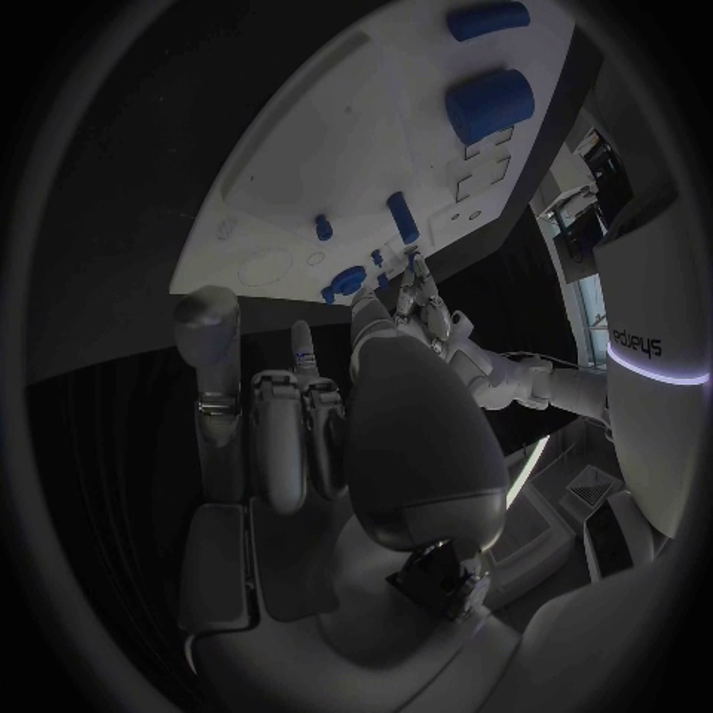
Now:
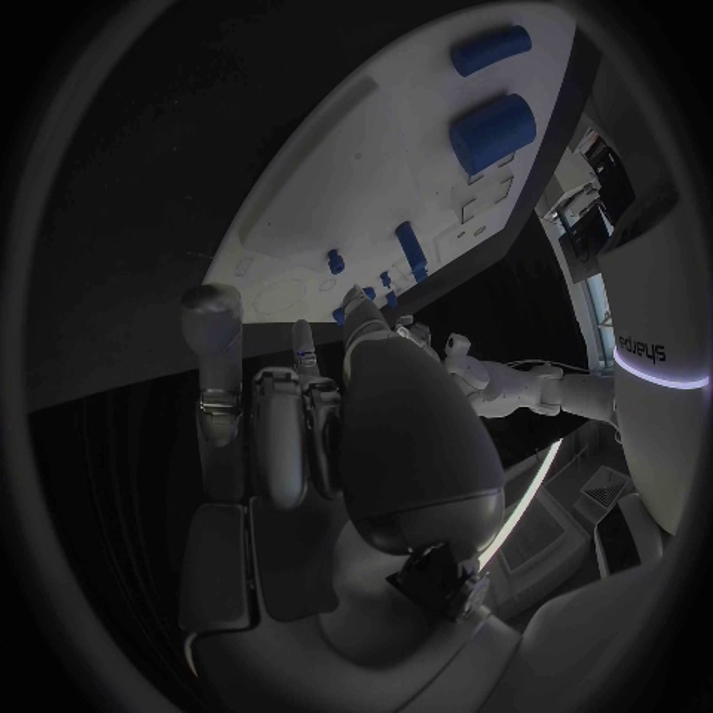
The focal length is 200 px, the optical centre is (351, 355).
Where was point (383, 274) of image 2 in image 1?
[375, 252]
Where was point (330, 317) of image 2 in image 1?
[319, 296]
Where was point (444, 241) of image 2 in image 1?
[438, 222]
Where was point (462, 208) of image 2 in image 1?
[458, 184]
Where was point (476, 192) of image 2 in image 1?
[471, 168]
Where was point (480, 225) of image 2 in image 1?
[475, 209]
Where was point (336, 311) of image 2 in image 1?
[325, 289]
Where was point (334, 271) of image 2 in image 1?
[322, 237]
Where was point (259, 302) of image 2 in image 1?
[244, 272]
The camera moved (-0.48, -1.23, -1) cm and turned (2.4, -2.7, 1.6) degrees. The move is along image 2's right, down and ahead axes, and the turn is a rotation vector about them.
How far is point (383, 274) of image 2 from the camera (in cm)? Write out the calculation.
Match in image 1: (375, 252)
Lens distortion: too large to triangulate
Estimated depth ≈ 29.0 cm
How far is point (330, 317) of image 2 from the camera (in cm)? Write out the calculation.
Match in image 1: (319, 296)
Lens distortion: too large to triangulate
Estimated depth ≈ 36.1 cm
